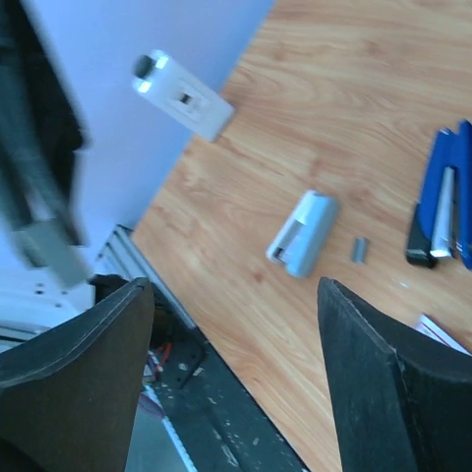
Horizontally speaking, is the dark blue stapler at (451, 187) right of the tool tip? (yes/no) Yes.
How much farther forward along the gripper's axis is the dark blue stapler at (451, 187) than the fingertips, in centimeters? 21.7 cm.
